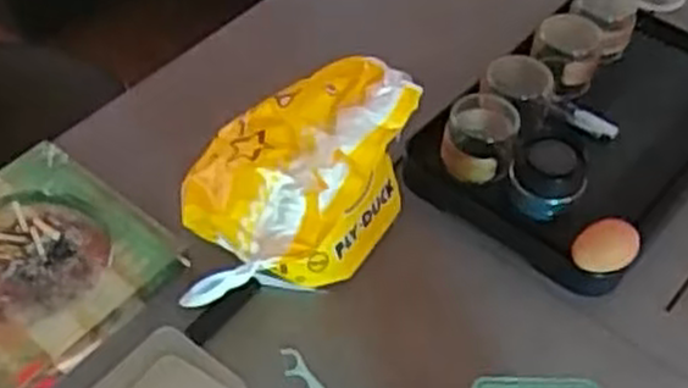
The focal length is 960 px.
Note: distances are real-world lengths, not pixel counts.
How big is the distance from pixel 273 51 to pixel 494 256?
35.3 centimetres

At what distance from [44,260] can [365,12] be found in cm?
44.5

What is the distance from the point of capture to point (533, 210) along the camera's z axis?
90.9cm

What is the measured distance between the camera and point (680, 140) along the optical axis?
100.8 cm

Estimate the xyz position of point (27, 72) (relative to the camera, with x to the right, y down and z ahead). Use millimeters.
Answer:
(-484, -186, 1438)

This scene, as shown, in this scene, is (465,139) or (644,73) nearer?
(465,139)

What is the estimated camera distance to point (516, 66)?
0.974 meters

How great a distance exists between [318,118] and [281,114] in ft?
0.109

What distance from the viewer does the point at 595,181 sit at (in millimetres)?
931

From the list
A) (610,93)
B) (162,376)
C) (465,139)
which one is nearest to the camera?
(162,376)

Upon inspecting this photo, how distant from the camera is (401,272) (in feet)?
2.958

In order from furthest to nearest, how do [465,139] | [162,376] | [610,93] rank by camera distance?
[610,93]
[465,139]
[162,376]

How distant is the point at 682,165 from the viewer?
983 millimetres

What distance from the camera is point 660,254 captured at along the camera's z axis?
90.9 cm

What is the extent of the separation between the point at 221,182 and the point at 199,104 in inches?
11.67

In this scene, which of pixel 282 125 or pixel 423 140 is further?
pixel 423 140

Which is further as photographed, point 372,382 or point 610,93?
point 610,93

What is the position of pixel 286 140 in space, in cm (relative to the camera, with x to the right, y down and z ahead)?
(-5.0, -4.6, 82.1)

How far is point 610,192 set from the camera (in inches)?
36.77

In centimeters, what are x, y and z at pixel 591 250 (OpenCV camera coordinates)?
(21.7, 5.0, 85.8)

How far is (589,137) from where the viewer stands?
99.0 centimetres

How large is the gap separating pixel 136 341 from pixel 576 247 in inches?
15.59

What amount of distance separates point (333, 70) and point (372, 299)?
0.213 metres
